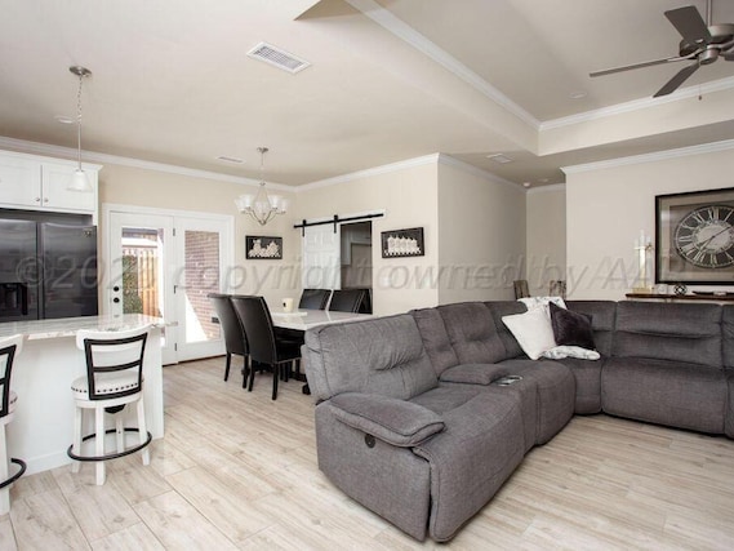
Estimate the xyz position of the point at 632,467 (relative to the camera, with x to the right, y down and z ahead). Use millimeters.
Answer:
(1621, 1176, 2560)

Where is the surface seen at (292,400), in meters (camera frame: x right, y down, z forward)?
(-0.72, 1.20, 3.87)

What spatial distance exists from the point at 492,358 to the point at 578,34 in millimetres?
2558

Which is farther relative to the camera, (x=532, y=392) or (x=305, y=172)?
(x=305, y=172)

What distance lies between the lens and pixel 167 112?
3588mm

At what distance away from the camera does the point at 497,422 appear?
2143 mm

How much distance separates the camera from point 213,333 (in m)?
5.94

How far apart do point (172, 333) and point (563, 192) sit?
639cm

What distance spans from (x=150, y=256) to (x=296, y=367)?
98.8 inches

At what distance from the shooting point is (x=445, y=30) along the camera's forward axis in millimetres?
3031

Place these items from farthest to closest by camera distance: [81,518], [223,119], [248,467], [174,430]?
[223,119] > [174,430] > [248,467] > [81,518]

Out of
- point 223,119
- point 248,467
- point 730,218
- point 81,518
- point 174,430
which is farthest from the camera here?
point 730,218

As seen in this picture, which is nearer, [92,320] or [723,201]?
[92,320]

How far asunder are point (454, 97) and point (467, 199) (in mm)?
2137

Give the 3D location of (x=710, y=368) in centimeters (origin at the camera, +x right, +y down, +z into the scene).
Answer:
(259, 70, 320)

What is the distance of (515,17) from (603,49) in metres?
0.98

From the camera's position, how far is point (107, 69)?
2.79 meters

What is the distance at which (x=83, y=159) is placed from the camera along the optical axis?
182 inches

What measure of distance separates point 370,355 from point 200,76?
2365mm

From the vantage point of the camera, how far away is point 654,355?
11.4 feet

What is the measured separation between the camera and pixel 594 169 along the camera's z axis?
211 inches

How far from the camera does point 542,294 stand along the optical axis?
6.96m
